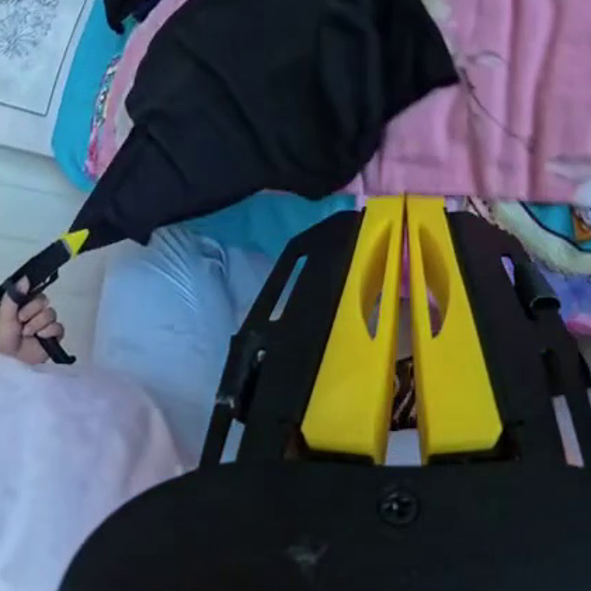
Roughly how far is the spot at [586, 125] from the spot at [190, 388] in the actual scene?
1) 101.0 centimetres 2) 22.4 centimetres 3) 47.5 centimetres
Answer: 3
dist the spot at [437, 164] to the spot at [319, 348]?
1) 39.2 centimetres 2) 10.5 centimetres 3) 20.3 centimetres
Answer: 3
is the spot at [534, 410] closer than 3 centimetres to the camera
1) No 2) Yes
Answer: 1
